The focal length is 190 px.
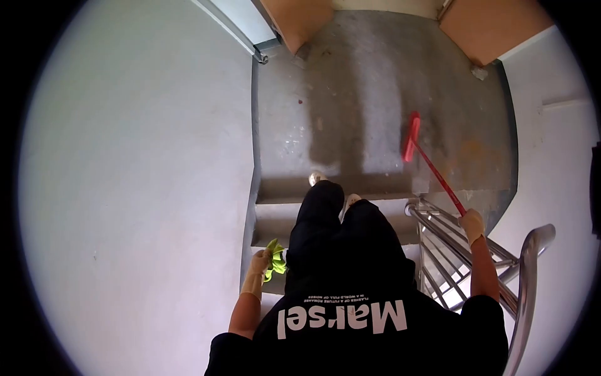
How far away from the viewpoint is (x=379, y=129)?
133.4 cm

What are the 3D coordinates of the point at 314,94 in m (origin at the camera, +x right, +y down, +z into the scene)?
(0.015, -0.726, 1.324)

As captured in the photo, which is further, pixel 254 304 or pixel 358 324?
pixel 254 304

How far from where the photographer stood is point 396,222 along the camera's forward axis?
1.237 m

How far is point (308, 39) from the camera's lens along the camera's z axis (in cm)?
117.6

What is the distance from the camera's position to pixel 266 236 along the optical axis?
1.482m

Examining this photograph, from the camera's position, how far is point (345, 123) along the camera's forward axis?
1.343 meters

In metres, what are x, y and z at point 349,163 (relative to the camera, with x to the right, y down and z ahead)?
(0.274, -0.206, 1.395)

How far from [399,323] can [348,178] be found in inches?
50.39

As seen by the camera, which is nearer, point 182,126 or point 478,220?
point 478,220

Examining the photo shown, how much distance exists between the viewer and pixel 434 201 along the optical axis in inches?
58.61

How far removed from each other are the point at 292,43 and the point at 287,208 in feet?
4.074

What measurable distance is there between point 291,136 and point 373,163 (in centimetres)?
65.1

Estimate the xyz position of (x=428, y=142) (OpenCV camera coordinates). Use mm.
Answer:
(925, -388, 1293)

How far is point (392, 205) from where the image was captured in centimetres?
121.0

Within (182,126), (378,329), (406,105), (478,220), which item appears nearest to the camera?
(378,329)

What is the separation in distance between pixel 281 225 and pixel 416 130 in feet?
3.896

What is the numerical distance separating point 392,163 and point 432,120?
0.508 meters

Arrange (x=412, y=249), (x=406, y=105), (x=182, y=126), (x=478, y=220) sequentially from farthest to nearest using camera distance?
(x=406, y=105) > (x=412, y=249) > (x=182, y=126) > (x=478, y=220)

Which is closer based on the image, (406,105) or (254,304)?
(254,304)

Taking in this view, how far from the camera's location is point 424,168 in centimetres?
133.8

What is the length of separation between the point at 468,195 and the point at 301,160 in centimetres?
162.9

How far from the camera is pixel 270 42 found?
1.237 meters
